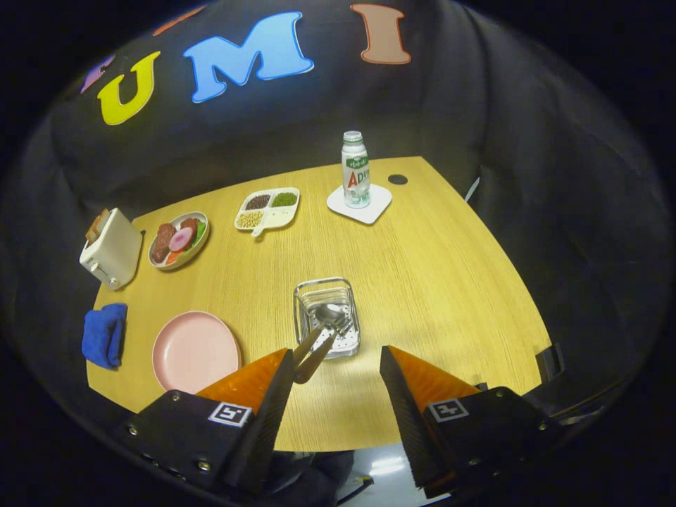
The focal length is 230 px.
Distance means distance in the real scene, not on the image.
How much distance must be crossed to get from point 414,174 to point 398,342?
0.513 metres

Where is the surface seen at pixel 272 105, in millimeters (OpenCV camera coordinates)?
(-179, -469, 492)

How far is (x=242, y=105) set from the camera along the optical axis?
468 millimetres

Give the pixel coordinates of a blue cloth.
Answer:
[105, 334]

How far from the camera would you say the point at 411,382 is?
91mm

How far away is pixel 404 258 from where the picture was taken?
409 mm

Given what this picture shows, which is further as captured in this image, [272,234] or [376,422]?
[272,234]

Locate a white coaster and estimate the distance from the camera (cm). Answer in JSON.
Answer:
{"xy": [364, 214], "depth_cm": 49.2}

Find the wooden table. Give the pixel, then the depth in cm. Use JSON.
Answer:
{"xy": [431, 282], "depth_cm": 36.9}

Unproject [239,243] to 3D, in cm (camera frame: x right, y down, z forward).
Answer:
(-22.2, -2.8, 48.6)

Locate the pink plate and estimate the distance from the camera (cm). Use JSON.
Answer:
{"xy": [195, 351], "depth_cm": 31.0}

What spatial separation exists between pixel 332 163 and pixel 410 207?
0.325 metres

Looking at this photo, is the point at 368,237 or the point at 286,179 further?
the point at 286,179

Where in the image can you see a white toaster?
(111,248)

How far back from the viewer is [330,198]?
0.545 m

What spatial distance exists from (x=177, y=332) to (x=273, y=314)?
0.203 meters

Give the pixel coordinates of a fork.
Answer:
(320,355)

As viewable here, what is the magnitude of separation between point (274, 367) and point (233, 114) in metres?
0.694

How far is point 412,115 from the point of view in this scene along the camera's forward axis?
55.3 cm

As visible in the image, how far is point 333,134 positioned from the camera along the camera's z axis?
23.59 inches

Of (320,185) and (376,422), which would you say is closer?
(376,422)

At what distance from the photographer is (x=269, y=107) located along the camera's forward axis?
49.3 centimetres

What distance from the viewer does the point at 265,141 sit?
1.909 ft
